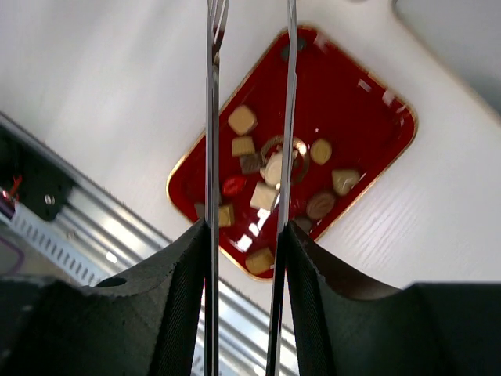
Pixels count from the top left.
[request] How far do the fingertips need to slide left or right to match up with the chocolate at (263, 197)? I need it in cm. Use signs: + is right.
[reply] +1.5
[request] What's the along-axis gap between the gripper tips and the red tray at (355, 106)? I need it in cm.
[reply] 18.2
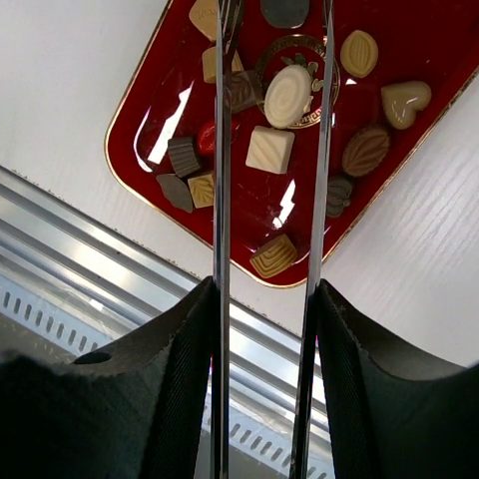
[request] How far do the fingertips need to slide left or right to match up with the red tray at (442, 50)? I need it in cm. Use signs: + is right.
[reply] +10.0
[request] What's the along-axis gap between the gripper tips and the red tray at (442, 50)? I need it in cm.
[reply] 14.4
